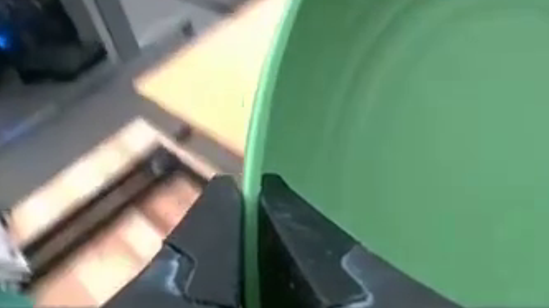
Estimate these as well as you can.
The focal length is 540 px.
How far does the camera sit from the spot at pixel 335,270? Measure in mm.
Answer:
71mm
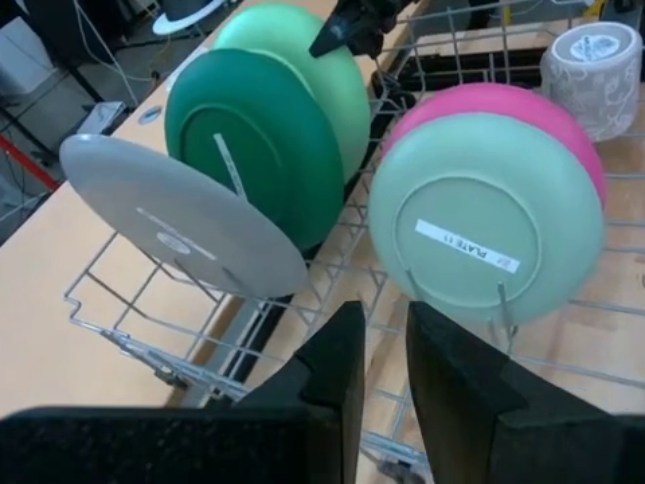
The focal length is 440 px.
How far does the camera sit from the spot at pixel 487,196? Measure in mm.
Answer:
316mm
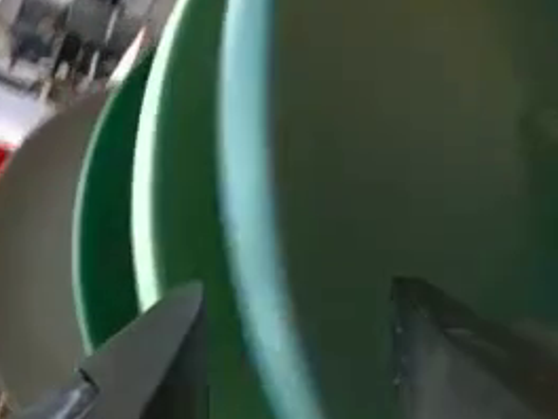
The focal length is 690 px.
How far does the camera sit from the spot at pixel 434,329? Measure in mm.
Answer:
88mm
